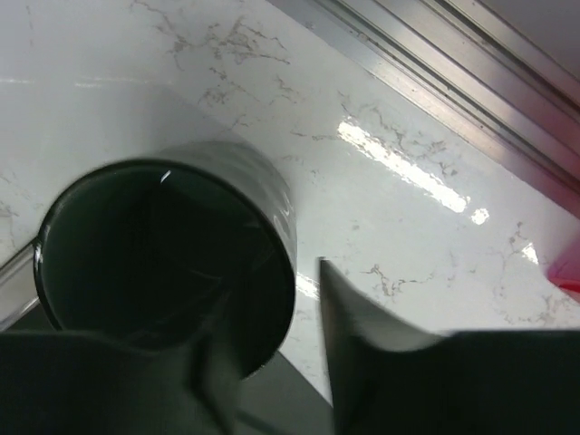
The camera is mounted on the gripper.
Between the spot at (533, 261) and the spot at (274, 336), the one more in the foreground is the spot at (274, 336).
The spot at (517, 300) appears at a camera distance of 218 mm.
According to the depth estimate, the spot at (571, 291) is 212 mm from the camera.
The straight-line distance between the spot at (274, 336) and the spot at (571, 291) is 196 mm.
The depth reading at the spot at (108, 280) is 144 mm.
